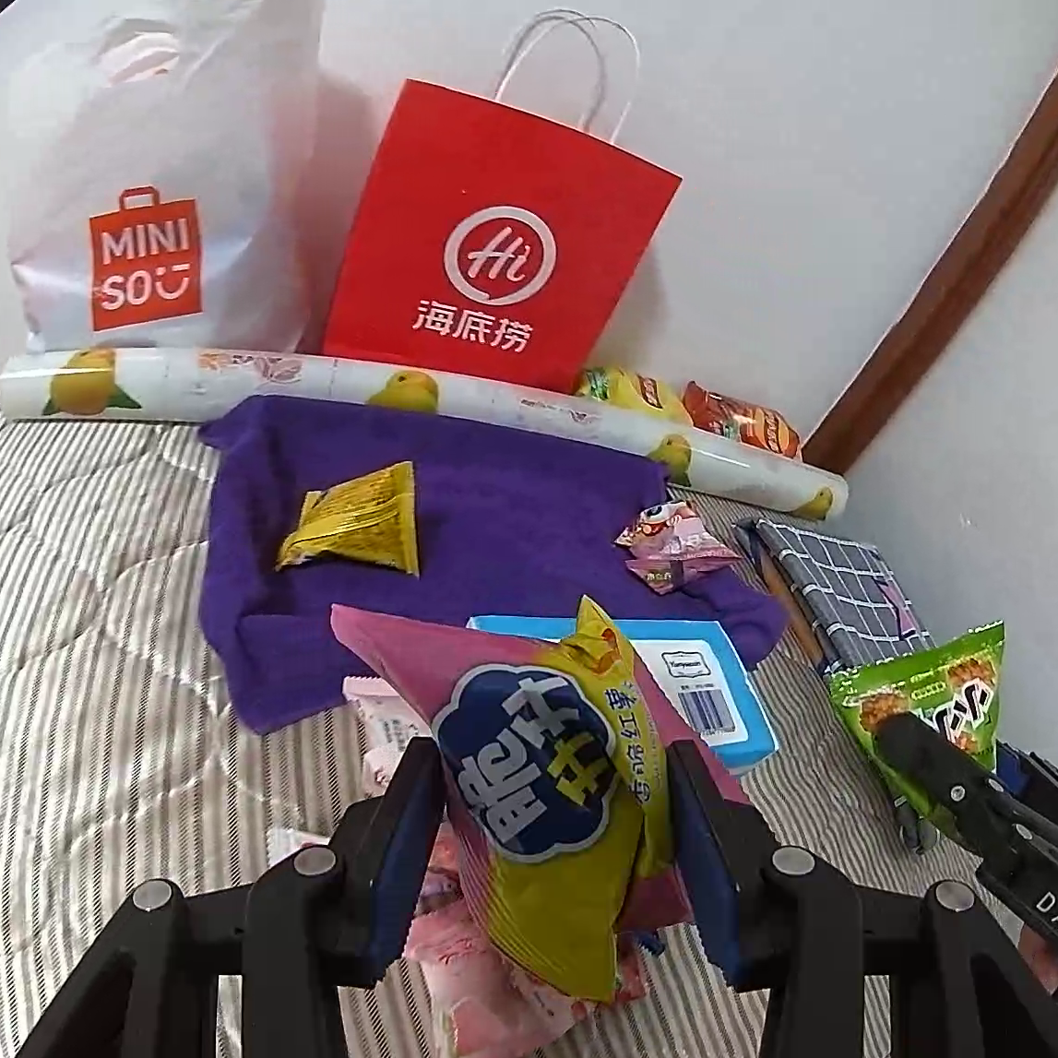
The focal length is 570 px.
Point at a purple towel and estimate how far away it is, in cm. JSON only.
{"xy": [489, 513], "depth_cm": 40.3}
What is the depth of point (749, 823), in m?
0.084
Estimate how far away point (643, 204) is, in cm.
35.7
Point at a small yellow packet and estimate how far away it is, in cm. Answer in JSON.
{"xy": [355, 522], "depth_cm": 29.1}
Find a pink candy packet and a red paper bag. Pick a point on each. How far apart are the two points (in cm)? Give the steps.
Pink candy packet: pixel (673, 545), depth ~ 38.7 cm
Red paper bag: pixel (498, 236), depth ~ 35.4 cm
Difference in the image plane ~ 26.2 cm
Depth difference = 38.7 - 35.4 = 3.3 cm
Straight-line distance = sqrt(difference in the image plane**2 + depth difference**2) = sqrt(26.2**2 + 3.3**2) = 26.4 cm
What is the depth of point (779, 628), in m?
0.384
